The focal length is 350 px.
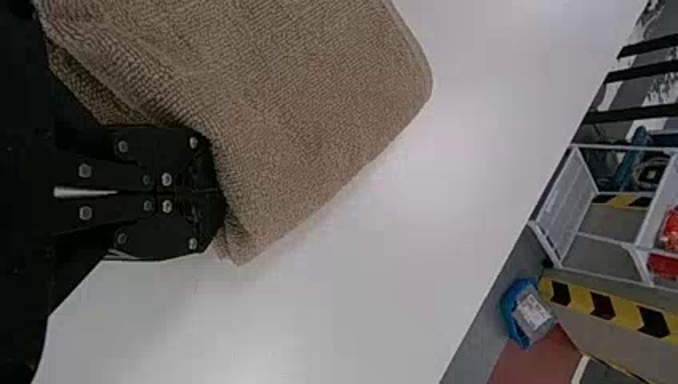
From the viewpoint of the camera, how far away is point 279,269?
0.232 m

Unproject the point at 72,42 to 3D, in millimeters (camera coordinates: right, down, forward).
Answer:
(-122, -66, 154)

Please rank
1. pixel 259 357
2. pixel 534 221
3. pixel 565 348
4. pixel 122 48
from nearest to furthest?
pixel 122 48, pixel 259 357, pixel 534 221, pixel 565 348

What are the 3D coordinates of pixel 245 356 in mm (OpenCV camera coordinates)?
(-64, 107, 224)

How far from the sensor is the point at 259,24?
0.670 feet

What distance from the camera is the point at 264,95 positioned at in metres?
0.206

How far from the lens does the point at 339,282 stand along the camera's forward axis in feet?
0.847

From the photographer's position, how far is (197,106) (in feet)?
0.563

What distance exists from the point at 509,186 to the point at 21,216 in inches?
14.67

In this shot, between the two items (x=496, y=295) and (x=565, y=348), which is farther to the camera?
(x=565, y=348)

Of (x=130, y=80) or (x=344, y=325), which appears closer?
(x=130, y=80)

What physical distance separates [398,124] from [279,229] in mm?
123

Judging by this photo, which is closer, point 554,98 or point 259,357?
point 259,357

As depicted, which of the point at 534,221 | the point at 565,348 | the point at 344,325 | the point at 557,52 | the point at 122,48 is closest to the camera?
the point at 122,48

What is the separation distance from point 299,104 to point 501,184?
23.5 centimetres

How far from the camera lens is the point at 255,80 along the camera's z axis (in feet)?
0.665

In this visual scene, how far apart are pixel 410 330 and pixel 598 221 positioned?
6.963ft

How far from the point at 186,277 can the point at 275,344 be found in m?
0.078

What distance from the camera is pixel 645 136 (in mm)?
2107

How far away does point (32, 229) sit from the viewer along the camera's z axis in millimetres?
89

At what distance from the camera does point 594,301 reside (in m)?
1.703

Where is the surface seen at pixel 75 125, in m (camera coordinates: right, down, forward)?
(-0.090, -0.022, 0.116)

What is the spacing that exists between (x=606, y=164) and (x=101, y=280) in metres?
2.698
